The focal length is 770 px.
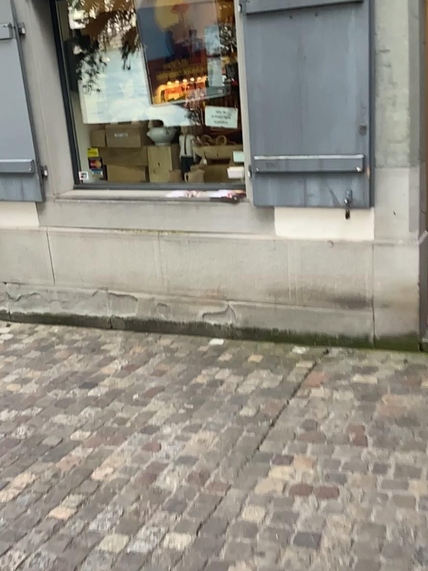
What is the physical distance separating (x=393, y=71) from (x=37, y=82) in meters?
2.12

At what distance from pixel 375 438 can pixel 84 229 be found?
2407 millimetres

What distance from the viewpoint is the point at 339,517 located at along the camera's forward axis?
103 inches

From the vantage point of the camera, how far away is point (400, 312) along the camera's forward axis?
4112 millimetres

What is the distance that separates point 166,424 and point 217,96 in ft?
6.61

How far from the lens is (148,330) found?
467cm

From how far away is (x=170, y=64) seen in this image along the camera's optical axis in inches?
180

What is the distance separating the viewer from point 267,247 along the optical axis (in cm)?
427

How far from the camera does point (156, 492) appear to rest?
2.89 meters

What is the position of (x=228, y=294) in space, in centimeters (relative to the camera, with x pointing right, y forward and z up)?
(8, 446, -5)

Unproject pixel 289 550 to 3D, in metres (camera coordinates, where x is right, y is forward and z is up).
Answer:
(0.24, 2.47, -0.85)

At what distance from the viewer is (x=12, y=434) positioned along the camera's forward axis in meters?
3.49

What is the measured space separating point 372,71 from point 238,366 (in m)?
1.62

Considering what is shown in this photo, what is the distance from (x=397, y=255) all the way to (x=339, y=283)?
342 mm

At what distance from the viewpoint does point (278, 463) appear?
9.90ft

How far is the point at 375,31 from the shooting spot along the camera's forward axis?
12.0 ft

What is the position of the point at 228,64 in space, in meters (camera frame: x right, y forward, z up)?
(0.08, 4.31, 1.24)

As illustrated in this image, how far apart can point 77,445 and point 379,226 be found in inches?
74.1
